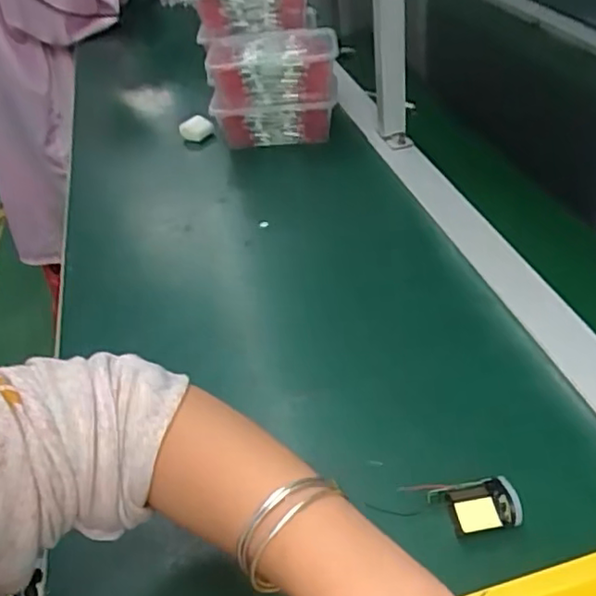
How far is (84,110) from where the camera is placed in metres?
1.130

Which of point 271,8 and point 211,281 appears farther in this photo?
point 271,8

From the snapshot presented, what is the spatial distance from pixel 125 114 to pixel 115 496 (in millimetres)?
942

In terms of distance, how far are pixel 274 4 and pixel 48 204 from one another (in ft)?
2.787

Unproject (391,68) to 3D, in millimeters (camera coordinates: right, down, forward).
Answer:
(157, -365, 1047)

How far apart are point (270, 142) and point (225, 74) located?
9.3 centimetres

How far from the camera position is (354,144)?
0.813 meters

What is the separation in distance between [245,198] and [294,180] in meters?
0.063

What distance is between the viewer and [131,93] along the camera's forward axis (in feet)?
3.673

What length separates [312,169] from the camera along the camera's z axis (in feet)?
2.512

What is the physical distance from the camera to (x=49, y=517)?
0.269m

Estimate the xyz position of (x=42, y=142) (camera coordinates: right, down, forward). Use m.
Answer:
(-0.524, -0.309, 1.377)

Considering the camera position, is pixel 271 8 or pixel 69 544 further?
pixel 271 8

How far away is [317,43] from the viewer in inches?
31.27

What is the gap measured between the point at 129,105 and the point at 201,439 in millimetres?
952

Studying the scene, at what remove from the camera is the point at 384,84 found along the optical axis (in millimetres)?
1068

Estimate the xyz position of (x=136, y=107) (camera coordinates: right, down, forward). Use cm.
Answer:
(-26.5, -30.9, 110.9)

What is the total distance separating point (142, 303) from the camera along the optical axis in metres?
0.675

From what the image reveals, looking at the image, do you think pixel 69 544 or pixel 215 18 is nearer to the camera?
pixel 69 544

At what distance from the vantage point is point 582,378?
1.541 feet

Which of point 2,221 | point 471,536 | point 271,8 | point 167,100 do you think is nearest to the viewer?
point 471,536

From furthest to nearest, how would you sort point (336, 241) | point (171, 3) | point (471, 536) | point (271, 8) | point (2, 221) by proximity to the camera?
point (2, 221) → point (171, 3) → point (271, 8) → point (336, 241) → point (471, 536)

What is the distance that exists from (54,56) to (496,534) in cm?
123.7
